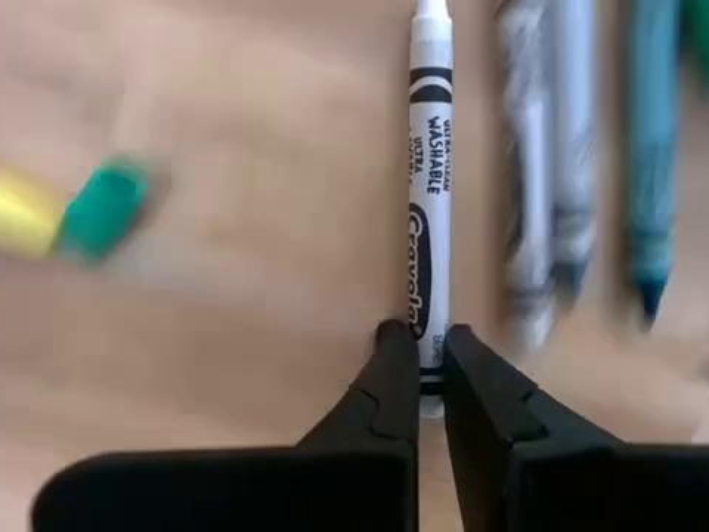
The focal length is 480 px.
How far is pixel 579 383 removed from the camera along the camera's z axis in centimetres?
11.2

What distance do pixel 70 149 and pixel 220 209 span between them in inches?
1.33

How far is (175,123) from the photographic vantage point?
10.5 centimetres

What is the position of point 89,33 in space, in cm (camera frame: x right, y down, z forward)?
(-5.4, -4.8, 10.2)

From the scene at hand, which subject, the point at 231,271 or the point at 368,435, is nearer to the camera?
the point at 368,435

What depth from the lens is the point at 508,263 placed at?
10.7 centimetres

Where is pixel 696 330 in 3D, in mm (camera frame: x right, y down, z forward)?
(82, 15, 107)

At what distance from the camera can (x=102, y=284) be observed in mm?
114

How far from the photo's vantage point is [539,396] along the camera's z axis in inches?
2.71

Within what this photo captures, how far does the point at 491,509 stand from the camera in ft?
0.211

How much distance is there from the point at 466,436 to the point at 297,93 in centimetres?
7.5

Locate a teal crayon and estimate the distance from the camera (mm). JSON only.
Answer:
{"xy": [649, 164], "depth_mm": 95}

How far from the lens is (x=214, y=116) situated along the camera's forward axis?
4.09 inches

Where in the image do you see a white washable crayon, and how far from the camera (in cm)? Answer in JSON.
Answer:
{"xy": [427, 178], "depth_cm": 9.8}

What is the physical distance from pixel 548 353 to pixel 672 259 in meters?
0.036

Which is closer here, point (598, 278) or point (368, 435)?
point (368, 435)

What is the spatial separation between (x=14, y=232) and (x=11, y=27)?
4.2cm

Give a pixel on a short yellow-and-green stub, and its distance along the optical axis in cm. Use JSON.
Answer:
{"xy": [37, 210], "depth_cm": 10.5}

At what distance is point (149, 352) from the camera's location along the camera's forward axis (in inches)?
4.60
